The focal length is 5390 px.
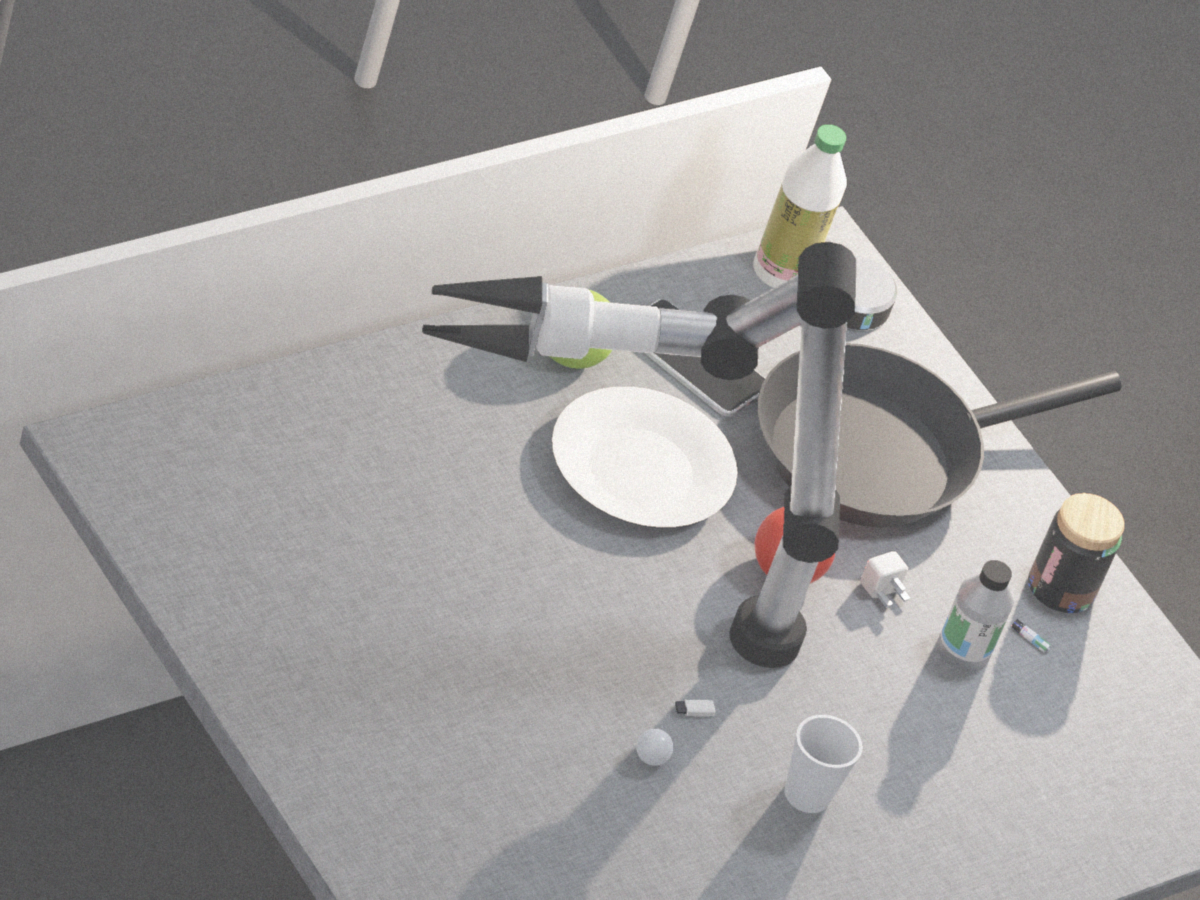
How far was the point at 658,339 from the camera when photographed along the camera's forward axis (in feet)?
16.53

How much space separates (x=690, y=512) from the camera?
5.41 m

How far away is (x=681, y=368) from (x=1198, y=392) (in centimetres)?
134.2

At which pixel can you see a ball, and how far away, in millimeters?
[654, 747], 5156 millimeters

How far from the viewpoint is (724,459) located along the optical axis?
17.923ft

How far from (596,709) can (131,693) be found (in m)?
0.88

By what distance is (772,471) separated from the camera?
549.4 cm

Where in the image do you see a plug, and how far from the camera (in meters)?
(695, 707), 5.233 meters

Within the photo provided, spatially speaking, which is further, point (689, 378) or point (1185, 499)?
point (1185, 499)

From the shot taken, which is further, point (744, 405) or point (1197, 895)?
point (1197, 895)

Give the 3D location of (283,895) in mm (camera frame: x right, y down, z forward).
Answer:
(-342, 481, 5824)

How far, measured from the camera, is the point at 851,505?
17.790ft

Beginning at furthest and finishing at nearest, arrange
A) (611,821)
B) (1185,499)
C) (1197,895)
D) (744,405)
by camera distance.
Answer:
(1185,499)
(1197,895)
(744,405)
(611,821)

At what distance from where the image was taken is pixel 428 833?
5.06m

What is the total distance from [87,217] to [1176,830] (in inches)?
70.55

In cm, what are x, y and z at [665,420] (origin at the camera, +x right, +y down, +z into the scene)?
(6.7, -3.0, 549.2)

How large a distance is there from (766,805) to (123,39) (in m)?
1.90

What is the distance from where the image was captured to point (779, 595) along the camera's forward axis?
5.25m

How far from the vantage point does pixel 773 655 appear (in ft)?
17.34
